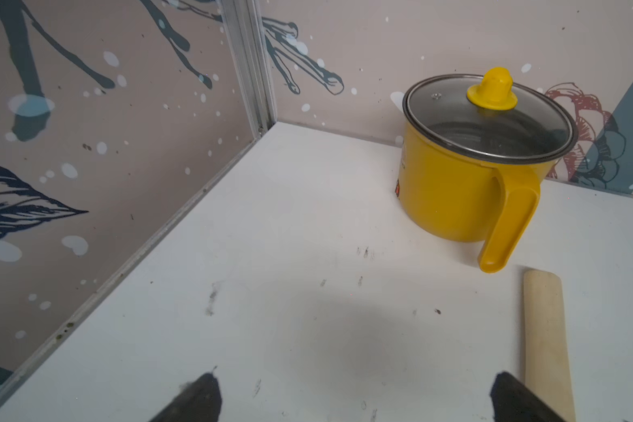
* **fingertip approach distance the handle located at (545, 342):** 4.3 inches
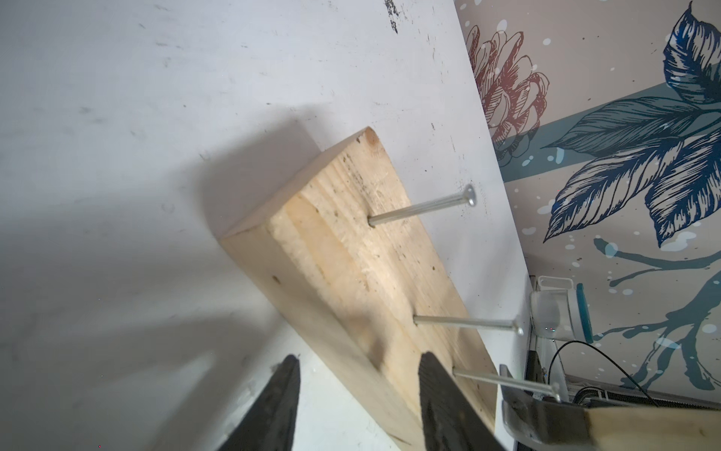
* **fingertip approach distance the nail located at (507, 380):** 0.7 inches
